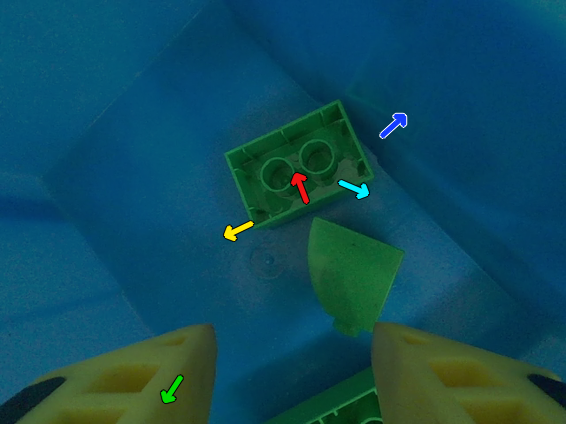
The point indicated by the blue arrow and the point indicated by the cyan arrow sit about 6.3cm from each other.
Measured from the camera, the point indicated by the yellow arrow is 15.6cm away.
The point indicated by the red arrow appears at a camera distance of 13.1cm.
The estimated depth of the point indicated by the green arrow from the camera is 6.0cm.
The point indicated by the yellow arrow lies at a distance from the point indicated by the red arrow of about 4.7cm.
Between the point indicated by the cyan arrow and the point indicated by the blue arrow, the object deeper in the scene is the point indicated by the cyan arrow.
